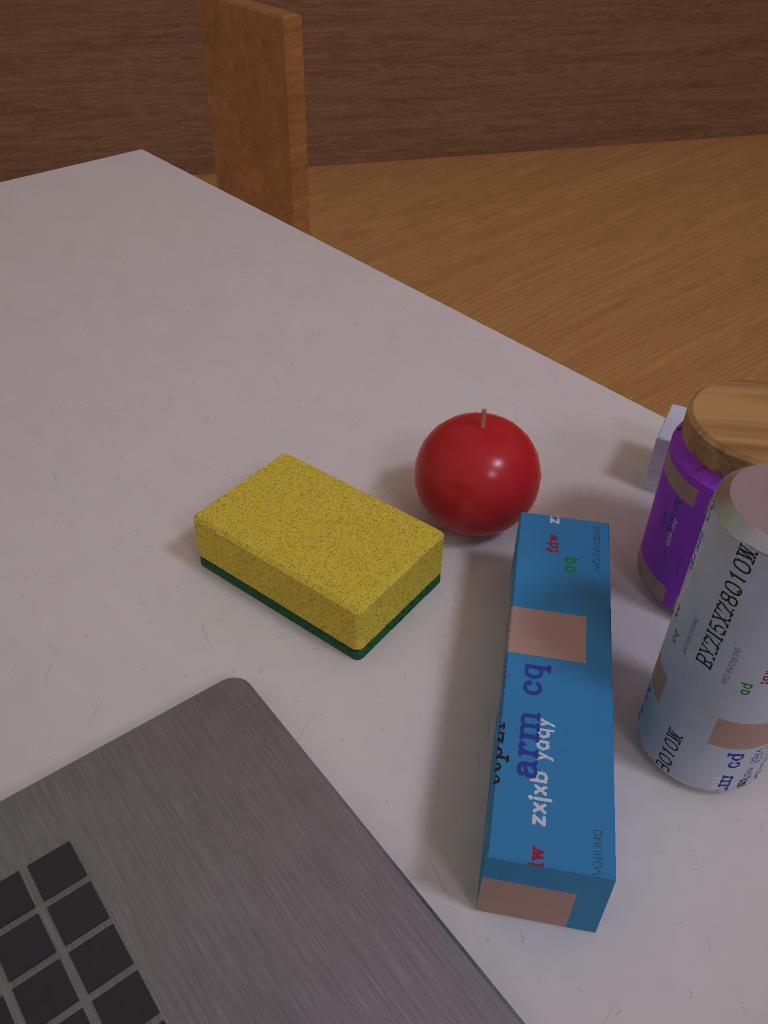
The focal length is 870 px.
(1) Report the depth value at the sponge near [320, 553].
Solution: 409 mm
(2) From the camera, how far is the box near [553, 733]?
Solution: 328 mm
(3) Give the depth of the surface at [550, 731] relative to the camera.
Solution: 328 mm
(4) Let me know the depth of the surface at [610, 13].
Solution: 3042 mm
